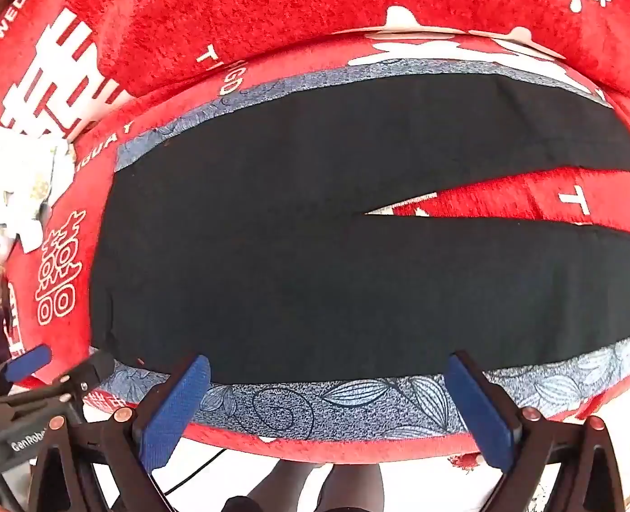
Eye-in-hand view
So how far away from us is point (514, 247) in this picture?
[a] 10.1 centimeters
[b] 19.1 centimeters
[b] 19.1 centimeters
Find the depth of point (291, 54).
[a] 17.4 centimeters
[b] 57.8 centimeters
[c] 31.7 centimeters
[d] 105.3 centimeters
[c] 31.7 centimeters
I'd like the distance from the camera to point (439, 423).
[a] 48.5 centimeters
[b] 18.1 centimeters
[c] 11.0 centimeters
[d] 29.6 centimeters
[b] 18.1 centimeters
Taking point (347, 413) as the closer one, how much farther is point (444, 91)?
[a] 4.0 centimeters
[b] 7.1 centimeters
[a] 4.0 centimeters
